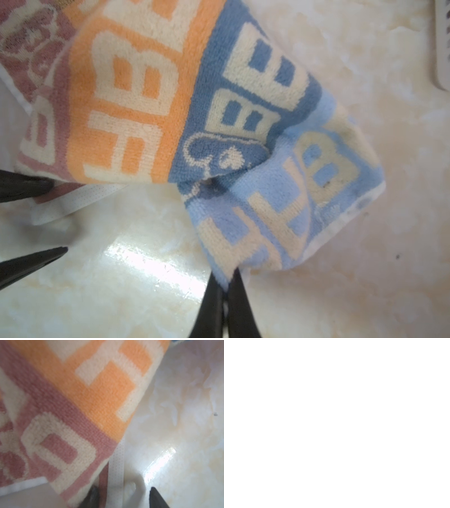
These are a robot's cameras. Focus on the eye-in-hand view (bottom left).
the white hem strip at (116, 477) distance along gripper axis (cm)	0.7
